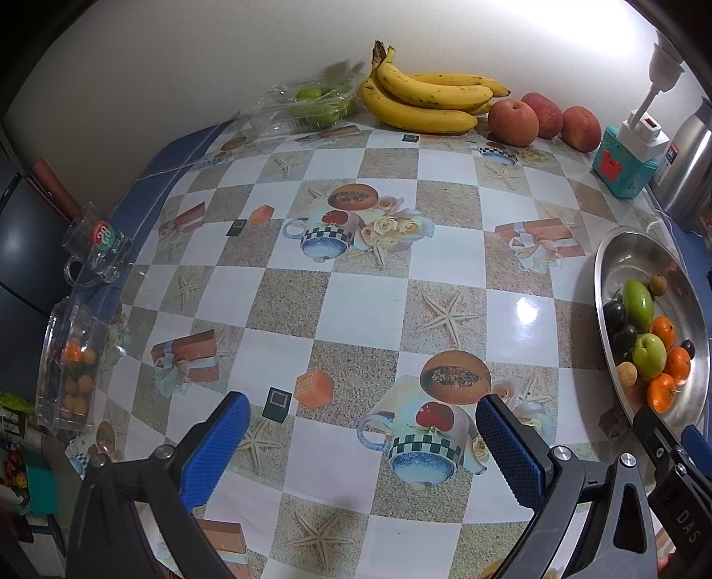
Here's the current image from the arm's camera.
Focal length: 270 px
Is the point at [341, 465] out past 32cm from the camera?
no

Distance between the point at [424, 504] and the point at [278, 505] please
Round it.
11cm

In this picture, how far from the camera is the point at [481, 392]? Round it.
18cm

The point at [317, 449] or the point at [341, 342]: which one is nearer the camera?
the point at [317, 449]

